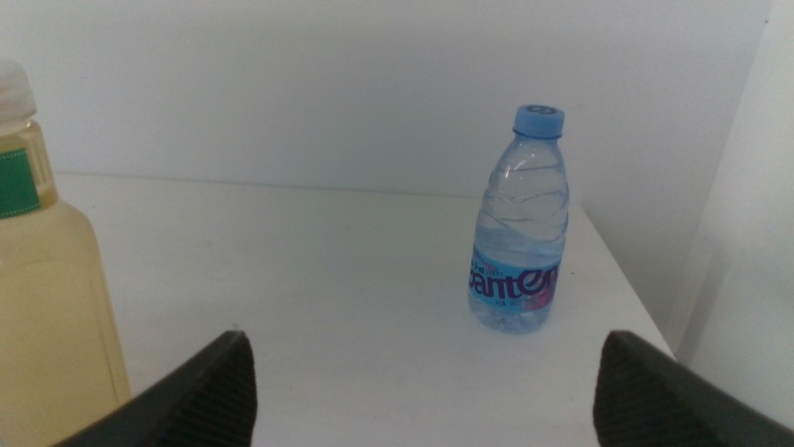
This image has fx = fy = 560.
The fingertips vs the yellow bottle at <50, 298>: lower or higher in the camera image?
lower
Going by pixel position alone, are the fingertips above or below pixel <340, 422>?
above
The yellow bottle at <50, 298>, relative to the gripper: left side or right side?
left
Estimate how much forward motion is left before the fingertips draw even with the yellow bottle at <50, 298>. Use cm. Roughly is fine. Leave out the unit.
11
